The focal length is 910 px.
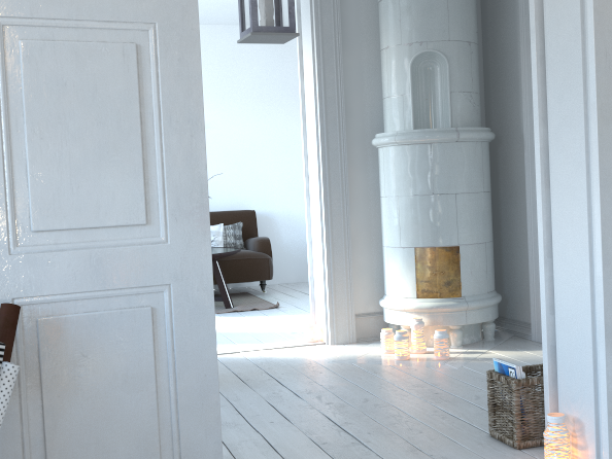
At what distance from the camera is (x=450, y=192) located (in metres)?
5.50

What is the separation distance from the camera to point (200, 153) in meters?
2.57

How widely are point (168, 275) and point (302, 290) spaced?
6.70m

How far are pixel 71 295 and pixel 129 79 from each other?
599 millimetres

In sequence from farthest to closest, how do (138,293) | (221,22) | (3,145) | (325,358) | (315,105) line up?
(221,22) → (315,105) → (325,358) → (138,293) → (3,145)

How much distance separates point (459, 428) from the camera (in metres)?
3.74

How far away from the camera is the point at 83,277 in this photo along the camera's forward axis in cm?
244

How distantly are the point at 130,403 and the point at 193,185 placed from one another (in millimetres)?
622

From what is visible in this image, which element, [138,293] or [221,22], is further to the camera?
[221,22]

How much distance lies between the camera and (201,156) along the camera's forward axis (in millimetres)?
2571

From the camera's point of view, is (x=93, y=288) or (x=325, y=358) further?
(x=325, y=358)

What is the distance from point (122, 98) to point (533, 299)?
149 inches

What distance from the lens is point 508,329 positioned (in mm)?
6015

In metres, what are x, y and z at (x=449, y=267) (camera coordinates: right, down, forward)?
(0.87, 0.23, 5.52)

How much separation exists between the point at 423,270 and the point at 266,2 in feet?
7.00

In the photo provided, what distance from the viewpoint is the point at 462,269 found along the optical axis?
5527 millimetres

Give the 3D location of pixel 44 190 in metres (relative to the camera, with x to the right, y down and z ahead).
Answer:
(-0.68, -0.10, 2.39)

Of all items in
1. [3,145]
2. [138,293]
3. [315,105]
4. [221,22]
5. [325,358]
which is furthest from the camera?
[221,22]

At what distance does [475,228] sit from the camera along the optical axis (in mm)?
5560

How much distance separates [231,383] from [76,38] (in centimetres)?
281

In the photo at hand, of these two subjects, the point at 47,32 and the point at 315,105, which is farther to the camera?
the point at 315,105

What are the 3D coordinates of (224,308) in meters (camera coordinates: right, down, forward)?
(-0.72, 0.70, 8.11)

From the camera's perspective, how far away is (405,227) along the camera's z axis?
5588 mm
